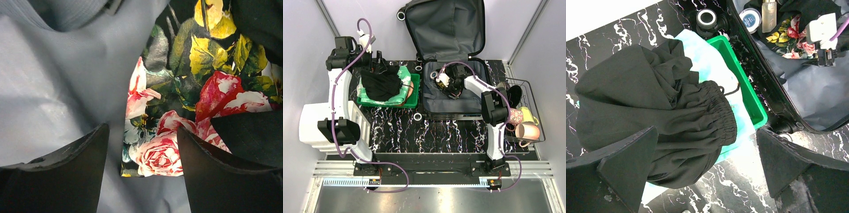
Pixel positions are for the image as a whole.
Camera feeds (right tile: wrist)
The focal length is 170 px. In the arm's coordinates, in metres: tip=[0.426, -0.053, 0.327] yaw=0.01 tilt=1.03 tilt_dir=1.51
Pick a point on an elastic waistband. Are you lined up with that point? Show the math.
Elastic waistband: pixel (722, 115)
Spot straight below the gripper: (697, 133)
Error right in the picture: about 0.043 m
Error up in the picture: about 0.031 m
Picture right, in the arm's axes = (cos(yaw), sin(yaw)) = (cos(0.01), sin(0.01)) = (1.000, 0.010)
Picture up, in the arm's axes = (-sin(yaw), cos(yaw)) = (-0.010, 1.000)
Move = error right * picture right + error up * picture up = 0.043 * (1.000, 0.010) + 0.031 * (-0.010, 1.000) = (0.043, 0.031) m
New position = tip + move = (0.426, -0.053) + (0.043, 0.031) = (0.469, -0.022) m
Length of the move = sqrt(0.043^2 + 0.031^2) = 0.053 m
Lined up (within 0.02 m)? 0.053 >= 0.02, so no
